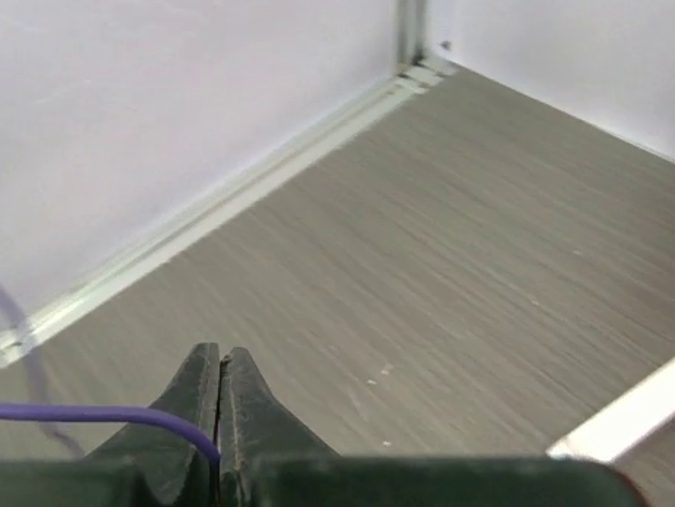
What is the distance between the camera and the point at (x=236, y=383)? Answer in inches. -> 4.5 inches
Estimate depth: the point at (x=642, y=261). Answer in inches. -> 24.0 inches
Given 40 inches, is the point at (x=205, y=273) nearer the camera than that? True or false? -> True
